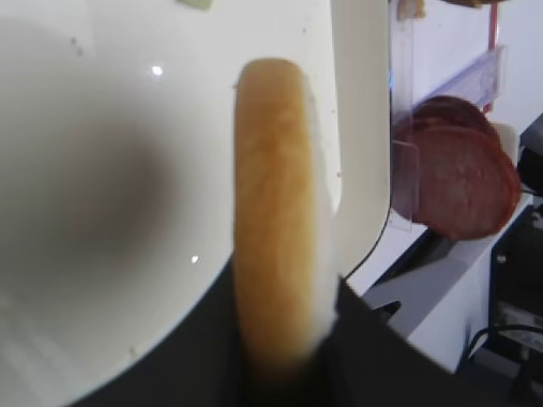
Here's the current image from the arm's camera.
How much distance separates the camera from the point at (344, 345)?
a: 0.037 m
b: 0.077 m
b

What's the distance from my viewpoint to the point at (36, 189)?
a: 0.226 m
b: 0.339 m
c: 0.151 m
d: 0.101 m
c

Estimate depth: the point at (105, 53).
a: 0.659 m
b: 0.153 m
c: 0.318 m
b

